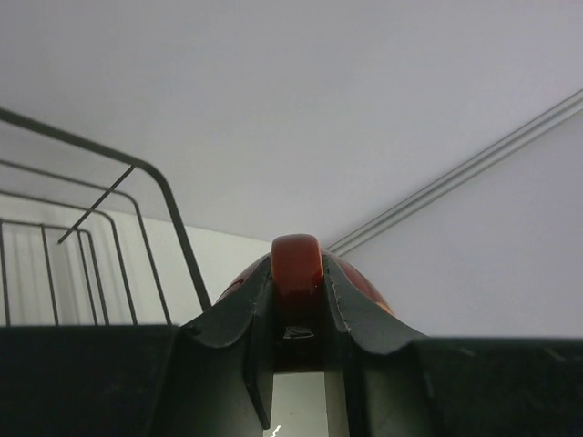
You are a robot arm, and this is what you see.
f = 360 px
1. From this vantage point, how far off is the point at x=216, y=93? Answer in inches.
12.6
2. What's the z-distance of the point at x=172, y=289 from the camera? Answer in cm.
41.6
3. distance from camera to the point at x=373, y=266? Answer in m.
0.835
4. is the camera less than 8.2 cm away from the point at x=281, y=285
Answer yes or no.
No.
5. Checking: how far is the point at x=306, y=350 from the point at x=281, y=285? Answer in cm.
2.2
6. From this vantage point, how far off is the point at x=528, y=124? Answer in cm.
69.8
